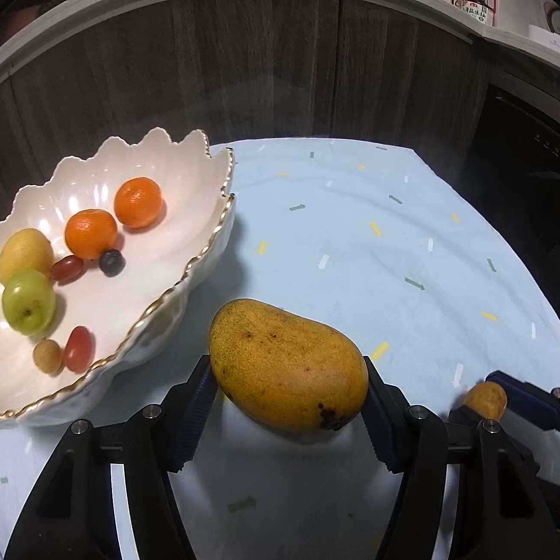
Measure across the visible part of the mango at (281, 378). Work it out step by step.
Real span ≈ 4.5 cm
Edge pixels: (265, 424), (303, 317)
Apparent span = √((303 − 265)² + (424 − 317)²) = 114 px
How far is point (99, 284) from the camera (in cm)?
16.6
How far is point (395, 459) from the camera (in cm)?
6.2
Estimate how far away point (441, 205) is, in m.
0.229
